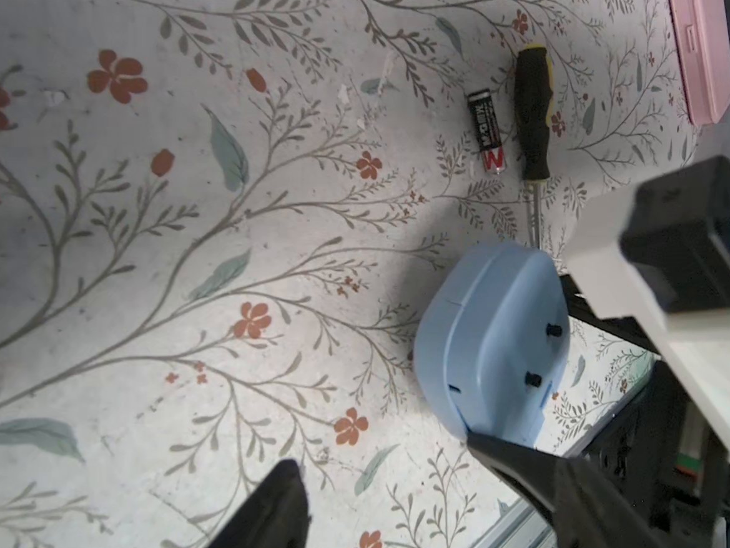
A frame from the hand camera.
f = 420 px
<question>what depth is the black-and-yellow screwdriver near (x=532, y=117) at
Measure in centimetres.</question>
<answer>25.4 centimetres</answer>
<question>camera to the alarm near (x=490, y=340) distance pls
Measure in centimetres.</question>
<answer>17.7 centimetres</answer>
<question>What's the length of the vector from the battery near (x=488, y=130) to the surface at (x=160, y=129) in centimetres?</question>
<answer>16.8 centimetres</answer>
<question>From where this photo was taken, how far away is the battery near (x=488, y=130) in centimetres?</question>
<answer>23.8 centimetres</answer>
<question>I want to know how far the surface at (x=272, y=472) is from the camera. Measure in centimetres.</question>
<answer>9.5 centimetres</answer>
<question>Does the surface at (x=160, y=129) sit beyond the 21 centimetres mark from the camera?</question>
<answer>nope</answer>
